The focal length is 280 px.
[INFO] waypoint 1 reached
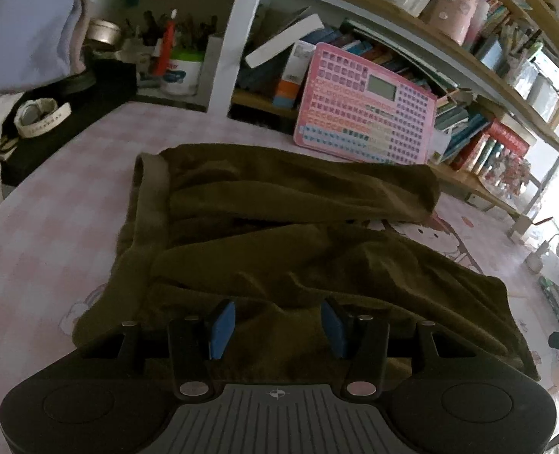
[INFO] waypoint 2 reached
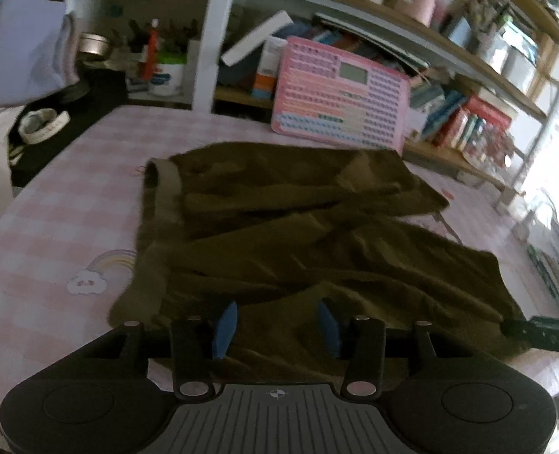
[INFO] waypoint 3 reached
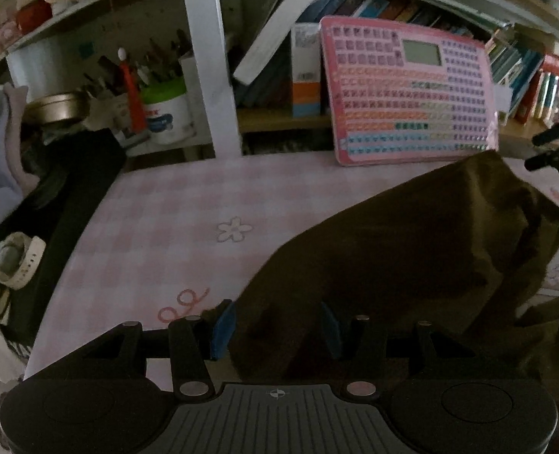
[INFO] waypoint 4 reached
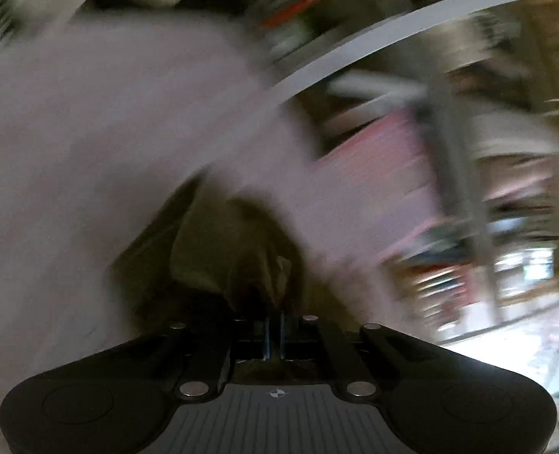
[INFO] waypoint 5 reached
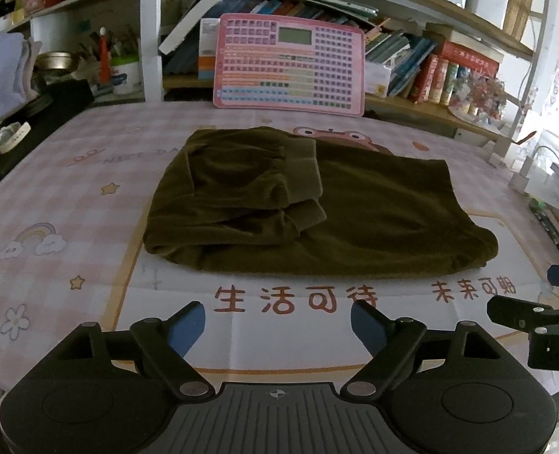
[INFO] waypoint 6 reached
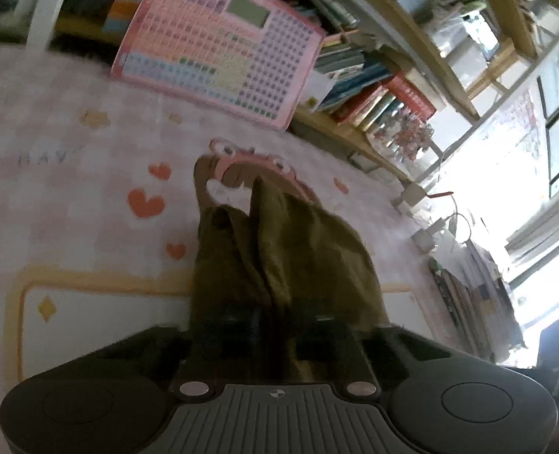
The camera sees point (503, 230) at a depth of 235.4 cm.
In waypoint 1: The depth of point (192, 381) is 6.0 cm.
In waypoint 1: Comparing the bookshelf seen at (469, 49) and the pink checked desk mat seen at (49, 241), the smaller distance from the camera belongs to the pink checked desk mat.
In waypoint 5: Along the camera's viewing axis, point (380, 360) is 7.1 cm out.
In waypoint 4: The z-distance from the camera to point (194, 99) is 30.2 cm.
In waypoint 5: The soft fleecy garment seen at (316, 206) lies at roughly 25.3 cm from the camera.
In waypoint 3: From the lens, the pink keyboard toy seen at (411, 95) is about 34.4 cm away.
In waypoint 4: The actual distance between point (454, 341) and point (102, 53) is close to 112.3 cm.
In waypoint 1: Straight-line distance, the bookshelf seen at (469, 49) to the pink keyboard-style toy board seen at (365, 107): 29.7 cm.
